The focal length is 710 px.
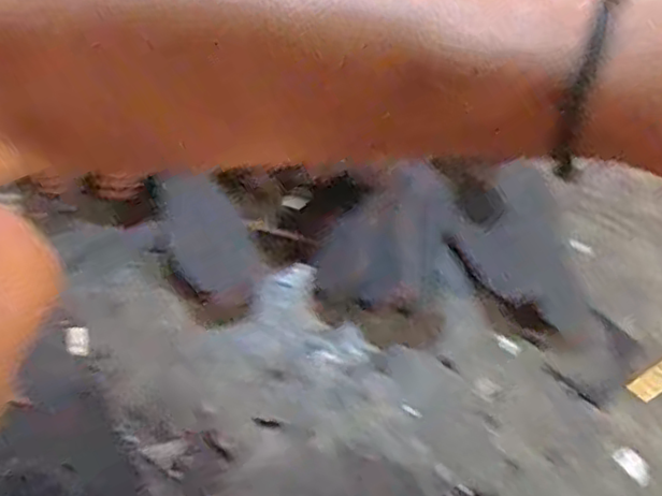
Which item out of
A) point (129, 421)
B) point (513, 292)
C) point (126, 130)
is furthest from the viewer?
point (513, 292)

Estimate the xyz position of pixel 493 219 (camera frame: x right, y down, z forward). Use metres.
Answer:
(0.184, -0.032, 0.802)

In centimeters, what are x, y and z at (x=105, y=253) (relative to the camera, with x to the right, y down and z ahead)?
(-24.9, 0.6, 79.1)

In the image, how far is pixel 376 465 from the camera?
0.69m

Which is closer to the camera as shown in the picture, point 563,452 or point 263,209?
point 563,452

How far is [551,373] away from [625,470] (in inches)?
4.56

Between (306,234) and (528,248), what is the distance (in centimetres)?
25.2

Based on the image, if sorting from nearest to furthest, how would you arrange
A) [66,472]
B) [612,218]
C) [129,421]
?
1. [66,472]
2. [129,421]
3. [612,218]

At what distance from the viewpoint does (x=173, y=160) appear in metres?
0.24

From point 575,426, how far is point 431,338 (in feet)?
0.56

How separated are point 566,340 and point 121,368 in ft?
1.54

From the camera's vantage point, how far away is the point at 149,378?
2.380 ft

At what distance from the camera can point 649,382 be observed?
0.75m

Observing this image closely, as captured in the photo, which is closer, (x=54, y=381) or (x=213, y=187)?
(x=54, y=381)

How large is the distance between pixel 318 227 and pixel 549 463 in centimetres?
34.2

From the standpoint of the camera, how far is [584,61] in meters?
0.18

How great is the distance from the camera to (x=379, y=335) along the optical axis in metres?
0.75

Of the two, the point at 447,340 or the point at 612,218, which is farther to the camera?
the point at 612,218

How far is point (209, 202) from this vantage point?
32.23 inches

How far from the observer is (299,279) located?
0.78m

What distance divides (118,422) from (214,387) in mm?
96

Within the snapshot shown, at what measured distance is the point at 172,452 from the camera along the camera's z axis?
2.261 ft

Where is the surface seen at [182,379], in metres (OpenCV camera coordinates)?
(-0.150, 0.133, 0.725)
